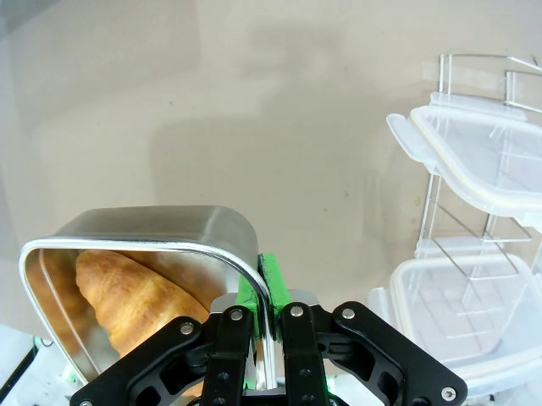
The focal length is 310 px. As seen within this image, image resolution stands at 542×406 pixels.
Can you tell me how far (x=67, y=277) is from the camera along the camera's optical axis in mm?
156

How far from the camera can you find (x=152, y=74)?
262 mm

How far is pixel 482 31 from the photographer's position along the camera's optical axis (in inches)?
8.97

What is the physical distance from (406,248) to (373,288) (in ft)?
0.199

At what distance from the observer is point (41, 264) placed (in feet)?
0.451

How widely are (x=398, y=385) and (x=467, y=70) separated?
298 millimetres

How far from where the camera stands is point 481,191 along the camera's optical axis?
0.122 metres

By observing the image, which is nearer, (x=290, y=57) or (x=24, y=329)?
(x=290, y=57)

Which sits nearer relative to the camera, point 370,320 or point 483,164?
point 370,320

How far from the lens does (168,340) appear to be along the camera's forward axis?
0.091 meters

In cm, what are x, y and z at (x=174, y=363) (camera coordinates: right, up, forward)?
(-3.3, -5.1, 8.8)

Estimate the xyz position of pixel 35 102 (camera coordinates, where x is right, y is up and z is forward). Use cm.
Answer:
(-28.6, 12.6, 27.4)

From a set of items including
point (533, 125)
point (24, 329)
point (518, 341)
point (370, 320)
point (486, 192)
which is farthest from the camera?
point (24, 329)

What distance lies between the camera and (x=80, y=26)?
242 mm

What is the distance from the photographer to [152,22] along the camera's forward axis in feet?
0.795

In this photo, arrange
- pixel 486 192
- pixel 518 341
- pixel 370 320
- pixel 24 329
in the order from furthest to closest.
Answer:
1. pixel 24 329
2. pixel 518 341
3. pixel 486 192
4. pixel 370 320

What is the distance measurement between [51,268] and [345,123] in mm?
260

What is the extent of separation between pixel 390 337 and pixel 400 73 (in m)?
0.247

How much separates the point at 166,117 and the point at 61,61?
15.5 cm

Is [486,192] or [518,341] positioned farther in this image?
[518,341]

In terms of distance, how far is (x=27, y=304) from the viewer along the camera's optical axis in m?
0.392

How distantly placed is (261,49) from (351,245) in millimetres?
214

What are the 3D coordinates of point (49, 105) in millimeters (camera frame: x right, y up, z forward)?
(-261, 119, 275)
